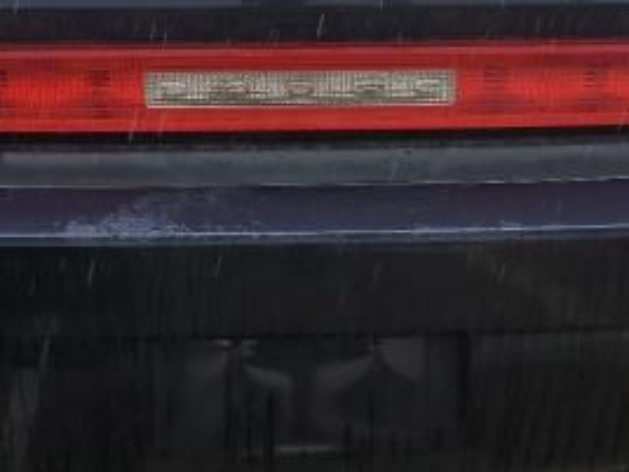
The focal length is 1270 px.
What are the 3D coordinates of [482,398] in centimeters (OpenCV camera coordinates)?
(23, 23, 181)

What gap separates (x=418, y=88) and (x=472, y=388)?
0.43 m

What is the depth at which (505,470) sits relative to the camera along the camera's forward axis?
6.20 feet

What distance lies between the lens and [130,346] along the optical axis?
1.75 metres

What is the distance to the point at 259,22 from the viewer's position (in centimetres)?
174

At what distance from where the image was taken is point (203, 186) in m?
1.75

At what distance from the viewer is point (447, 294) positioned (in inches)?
68.6

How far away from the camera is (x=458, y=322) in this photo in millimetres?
1762

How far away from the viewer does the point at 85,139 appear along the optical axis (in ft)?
5.89

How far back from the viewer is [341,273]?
1722 millimetres

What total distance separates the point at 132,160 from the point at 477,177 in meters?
0.49

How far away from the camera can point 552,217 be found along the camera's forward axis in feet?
5.73

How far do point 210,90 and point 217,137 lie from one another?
7cm

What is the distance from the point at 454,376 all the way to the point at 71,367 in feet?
1.75

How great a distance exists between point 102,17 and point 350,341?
56 centimetres

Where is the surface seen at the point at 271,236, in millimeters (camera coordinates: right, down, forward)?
(-58, 0, 1705)

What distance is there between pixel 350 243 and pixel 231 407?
0.29m

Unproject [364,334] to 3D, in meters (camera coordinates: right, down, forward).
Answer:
(0.07, 0.13, 1.76)
